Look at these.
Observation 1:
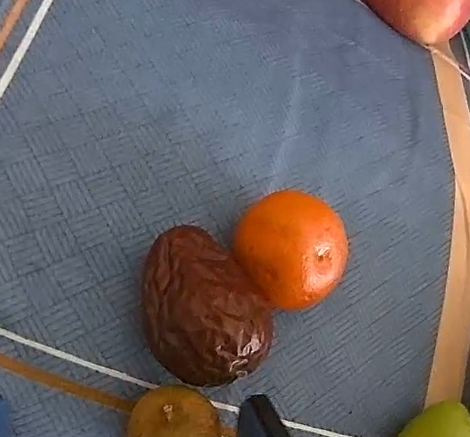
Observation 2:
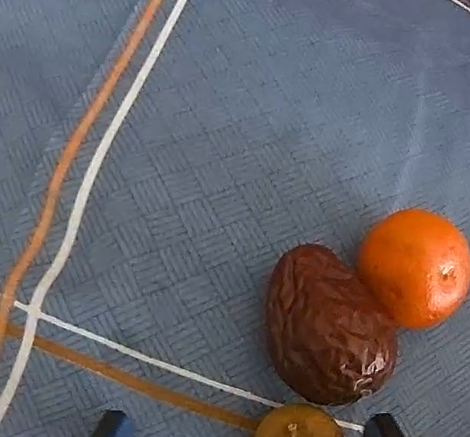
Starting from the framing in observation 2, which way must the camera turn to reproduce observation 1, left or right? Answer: Right.
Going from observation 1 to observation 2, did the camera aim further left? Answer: Yes.
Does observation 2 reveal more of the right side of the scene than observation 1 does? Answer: No.
